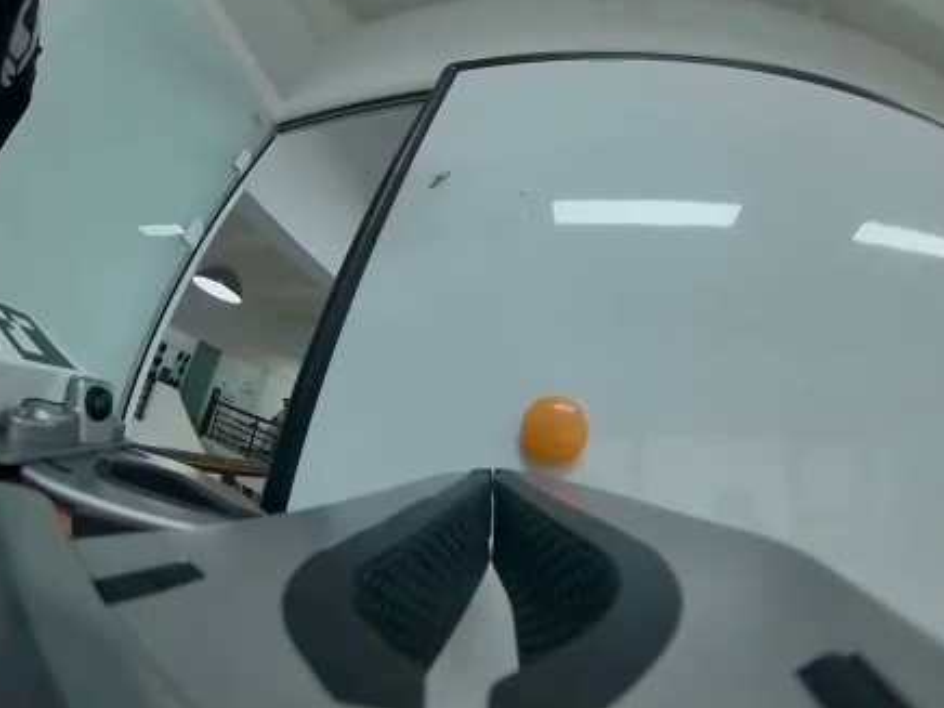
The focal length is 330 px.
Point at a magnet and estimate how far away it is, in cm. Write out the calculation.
Location: (553, 431)
Edges: (520, 430), (587, 430)
Size in pixels = 587 - 520 = 67 px
Real size ≈ 3.0 cm
Distance = focal length * real size / size in pixels = 330 * 3.0 / 67 = 14.8 cm
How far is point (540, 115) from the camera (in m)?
0.253
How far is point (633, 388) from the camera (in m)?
0.148
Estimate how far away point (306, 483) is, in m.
0.153
